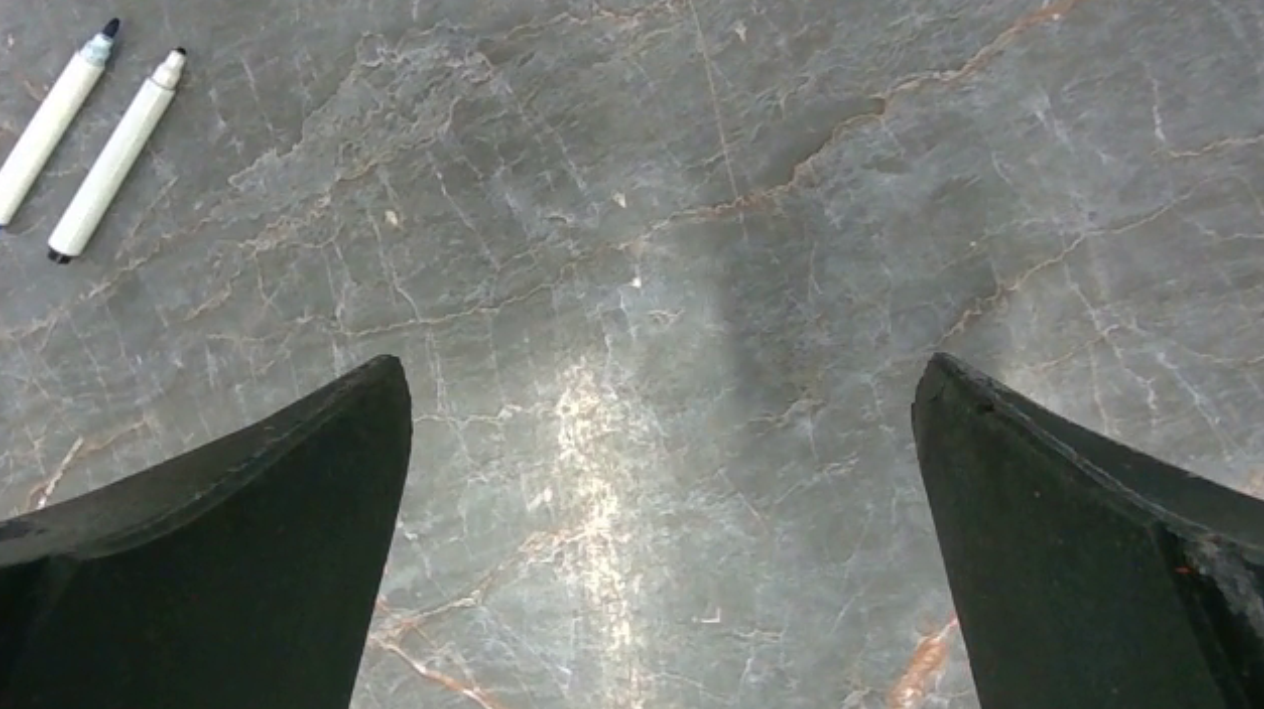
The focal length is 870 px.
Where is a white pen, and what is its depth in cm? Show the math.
Position in the image: (113, 162)
Edge pixels: (56, 260), (181, 49)
Apparent span = √((181 - 56)² + (260 - 49)²) = 245 px
Actual span ≈ 8.2 cm
Depth = focal length · actual span / apparent span = 870 · 8.2 / 245 = 29.1 cm
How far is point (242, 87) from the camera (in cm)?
27.8
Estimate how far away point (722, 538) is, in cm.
24.3
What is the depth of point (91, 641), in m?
0.07
